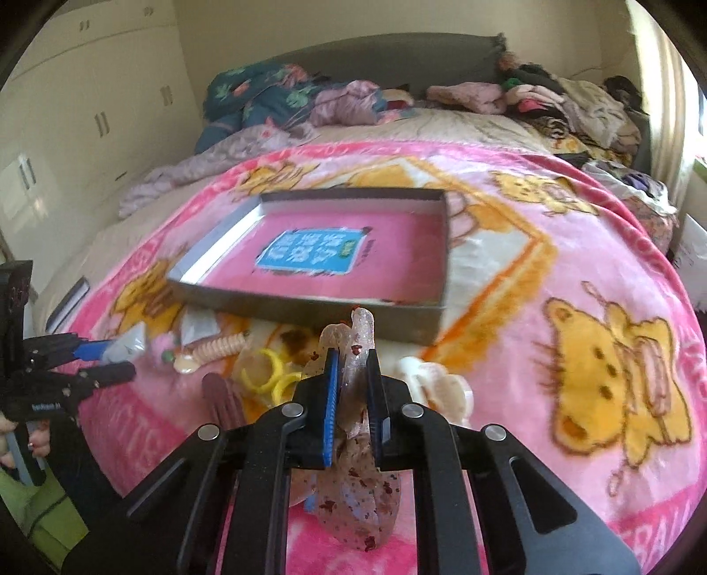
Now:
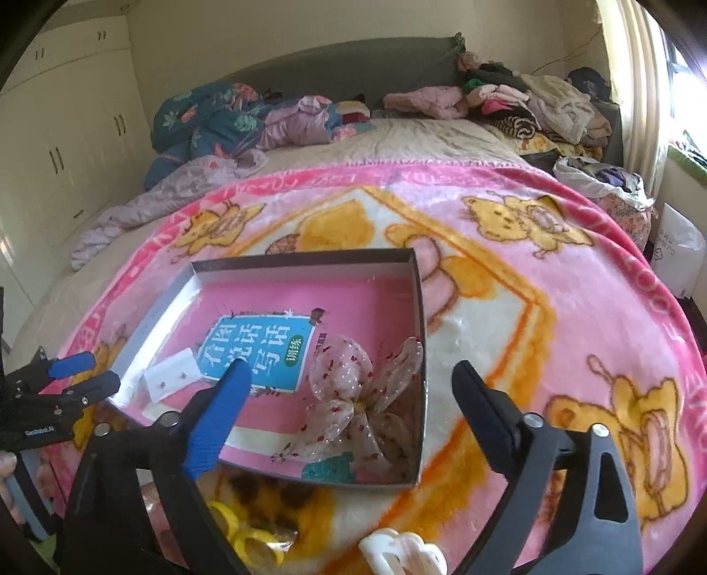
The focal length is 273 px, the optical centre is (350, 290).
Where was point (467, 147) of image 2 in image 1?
[501, 137]
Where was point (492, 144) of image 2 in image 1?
[524, 137]
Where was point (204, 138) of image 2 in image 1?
[256, 110]
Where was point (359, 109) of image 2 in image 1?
[403, 98]
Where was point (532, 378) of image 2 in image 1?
[533, 282]
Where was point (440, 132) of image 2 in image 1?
[477, 123]
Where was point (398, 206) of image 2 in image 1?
[435, 171]
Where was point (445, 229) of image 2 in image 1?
[472, 188]
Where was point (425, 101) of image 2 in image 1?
[466, 94]
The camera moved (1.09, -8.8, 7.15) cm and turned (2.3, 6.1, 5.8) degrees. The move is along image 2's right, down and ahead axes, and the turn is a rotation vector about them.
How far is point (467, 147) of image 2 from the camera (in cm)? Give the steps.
Match in image 1: (501, 137)
Lens distortion: too large to triangulate
Depth by eye ~ 74.2 cm
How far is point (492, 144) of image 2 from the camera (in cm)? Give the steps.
Match in image 1: (524, 137)
Lens distortion: too large to triangulate
Depth by eye ~ 75.1 cm
